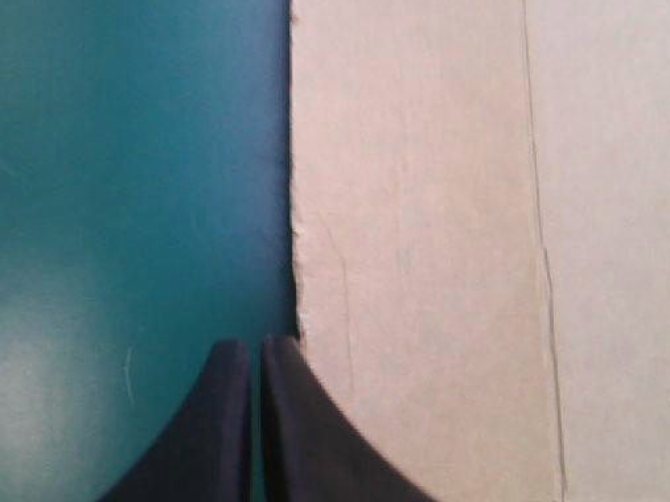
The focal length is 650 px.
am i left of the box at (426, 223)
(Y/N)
Y.

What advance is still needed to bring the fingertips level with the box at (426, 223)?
Around 12.7 cm to go.

